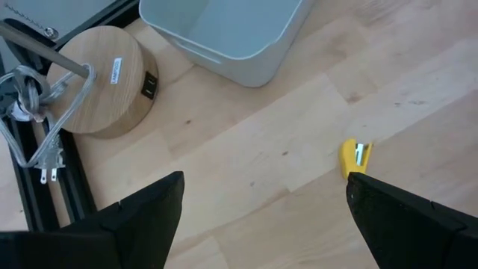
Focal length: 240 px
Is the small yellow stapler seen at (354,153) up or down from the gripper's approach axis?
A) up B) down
B)
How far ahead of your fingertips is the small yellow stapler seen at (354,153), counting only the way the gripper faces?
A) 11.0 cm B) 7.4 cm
A)
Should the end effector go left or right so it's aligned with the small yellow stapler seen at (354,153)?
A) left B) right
B)
